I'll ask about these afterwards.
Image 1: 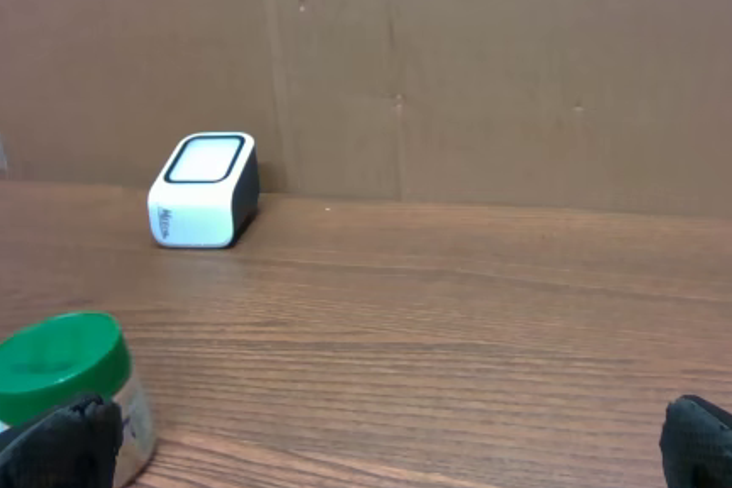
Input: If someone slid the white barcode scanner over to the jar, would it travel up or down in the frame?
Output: down
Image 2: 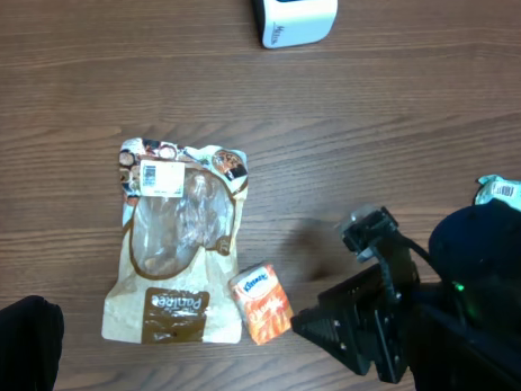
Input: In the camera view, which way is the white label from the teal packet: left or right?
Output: left
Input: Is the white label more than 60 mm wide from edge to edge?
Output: nope
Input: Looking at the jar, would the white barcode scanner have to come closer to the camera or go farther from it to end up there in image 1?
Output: closer
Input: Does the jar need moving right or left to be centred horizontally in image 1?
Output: right
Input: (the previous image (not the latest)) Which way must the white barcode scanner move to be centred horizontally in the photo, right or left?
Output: right
